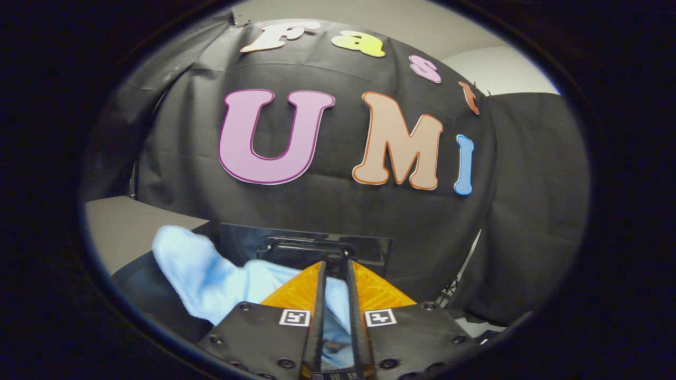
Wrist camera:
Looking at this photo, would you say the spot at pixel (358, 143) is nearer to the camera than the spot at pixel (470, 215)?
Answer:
Yes.
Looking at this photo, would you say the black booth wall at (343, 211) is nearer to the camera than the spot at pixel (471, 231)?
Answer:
Yes.
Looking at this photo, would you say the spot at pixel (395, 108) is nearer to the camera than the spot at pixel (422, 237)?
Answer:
Yes.
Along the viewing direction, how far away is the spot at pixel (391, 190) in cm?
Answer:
About 48.4 centimeters.
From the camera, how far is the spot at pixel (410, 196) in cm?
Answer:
About 50.5 centimeters.
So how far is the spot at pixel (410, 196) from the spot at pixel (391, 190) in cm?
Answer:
About 7.4 centimeters.
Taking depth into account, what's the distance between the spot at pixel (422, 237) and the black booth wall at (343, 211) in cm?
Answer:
About 31.3 centimeters.
